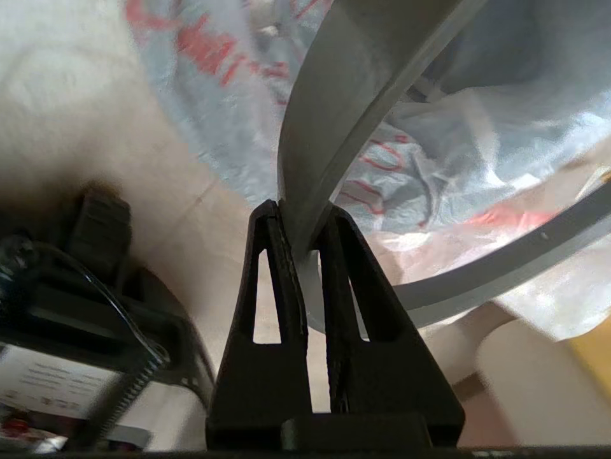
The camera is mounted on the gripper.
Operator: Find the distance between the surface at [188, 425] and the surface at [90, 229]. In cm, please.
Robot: 22.6 cm
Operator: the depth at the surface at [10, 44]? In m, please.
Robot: 0.360 m
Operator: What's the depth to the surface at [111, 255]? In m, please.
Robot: 0.410 m
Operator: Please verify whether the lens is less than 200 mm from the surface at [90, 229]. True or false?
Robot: false
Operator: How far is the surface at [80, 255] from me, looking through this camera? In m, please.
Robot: 0.383 m
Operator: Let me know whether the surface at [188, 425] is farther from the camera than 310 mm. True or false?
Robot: true
